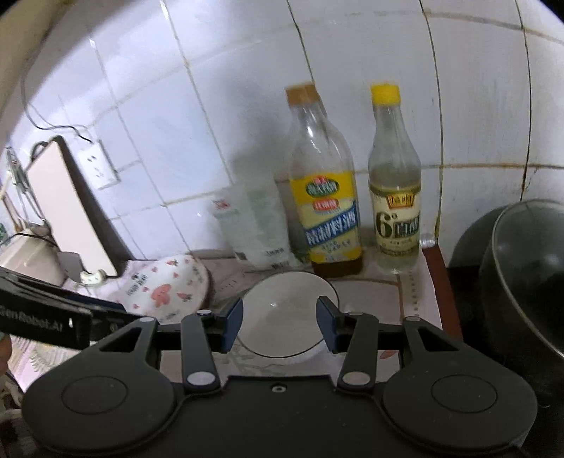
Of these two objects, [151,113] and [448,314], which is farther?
[151,113]

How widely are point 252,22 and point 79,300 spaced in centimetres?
32.9

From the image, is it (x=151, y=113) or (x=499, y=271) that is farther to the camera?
(x=151, y=113)

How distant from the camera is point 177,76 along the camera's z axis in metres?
0.28

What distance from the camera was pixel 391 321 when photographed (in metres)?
0.29

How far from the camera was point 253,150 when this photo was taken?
0.34 meters

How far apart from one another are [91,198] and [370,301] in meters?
0.57

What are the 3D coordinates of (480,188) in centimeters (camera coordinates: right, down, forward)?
(28.3, -7.7, 28.2)

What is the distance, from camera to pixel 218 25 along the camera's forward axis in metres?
0.23

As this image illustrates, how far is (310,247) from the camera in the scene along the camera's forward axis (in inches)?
13.58

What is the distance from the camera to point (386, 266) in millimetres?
337

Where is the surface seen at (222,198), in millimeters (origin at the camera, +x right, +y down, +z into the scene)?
(-81, -65, 371)

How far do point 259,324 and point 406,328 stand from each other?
0.792ft

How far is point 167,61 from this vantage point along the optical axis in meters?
0.27

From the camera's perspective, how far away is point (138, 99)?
0.31 metres

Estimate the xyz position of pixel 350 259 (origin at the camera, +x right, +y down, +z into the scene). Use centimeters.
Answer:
(9.7, 2.1, 34.4)

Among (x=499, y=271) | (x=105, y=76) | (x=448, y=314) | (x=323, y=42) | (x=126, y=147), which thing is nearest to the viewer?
(x=499, y=271)

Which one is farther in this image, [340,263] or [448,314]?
[340,263]

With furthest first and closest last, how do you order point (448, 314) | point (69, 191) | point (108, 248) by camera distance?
1. point (108, 248)
2. point (69, 191)
3. point (448, 314)

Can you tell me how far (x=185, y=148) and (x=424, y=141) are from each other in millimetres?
330

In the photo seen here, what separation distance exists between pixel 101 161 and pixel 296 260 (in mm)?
400

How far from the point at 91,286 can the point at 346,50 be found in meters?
0.71

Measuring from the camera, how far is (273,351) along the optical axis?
0.25m
